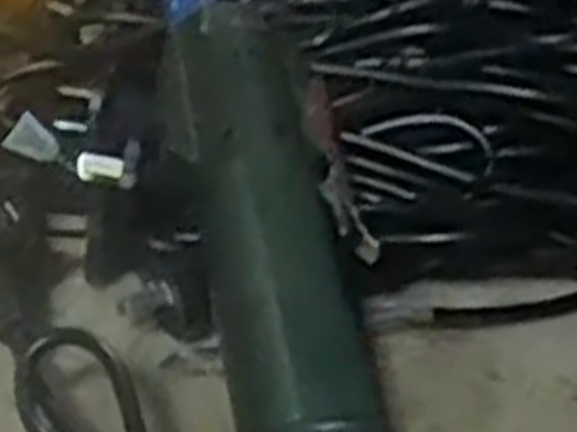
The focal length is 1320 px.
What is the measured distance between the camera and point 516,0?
49.8 cm

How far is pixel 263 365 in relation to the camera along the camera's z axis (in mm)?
377

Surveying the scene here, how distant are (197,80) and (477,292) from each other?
12.2 centimetres

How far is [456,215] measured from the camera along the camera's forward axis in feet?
1.52

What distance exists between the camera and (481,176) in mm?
460

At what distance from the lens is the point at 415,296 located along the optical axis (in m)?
0.46

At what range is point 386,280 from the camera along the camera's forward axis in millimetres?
471

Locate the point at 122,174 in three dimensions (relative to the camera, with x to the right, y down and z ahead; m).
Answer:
(-0.056, -0.014, 0.445)

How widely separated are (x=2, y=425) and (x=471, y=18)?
0.23m

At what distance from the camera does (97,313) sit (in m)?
0.46

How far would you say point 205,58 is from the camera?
0.43 m

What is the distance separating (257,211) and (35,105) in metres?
0.11

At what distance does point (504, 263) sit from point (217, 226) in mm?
108

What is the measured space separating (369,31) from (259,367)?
0.519 feet

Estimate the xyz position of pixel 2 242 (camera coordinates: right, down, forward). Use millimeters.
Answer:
(-97, 9, 445)

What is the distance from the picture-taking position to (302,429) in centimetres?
36.1

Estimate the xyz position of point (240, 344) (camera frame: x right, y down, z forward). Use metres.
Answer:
(-0.014, 0.038, 0.389)

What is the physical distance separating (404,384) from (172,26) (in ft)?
0.47
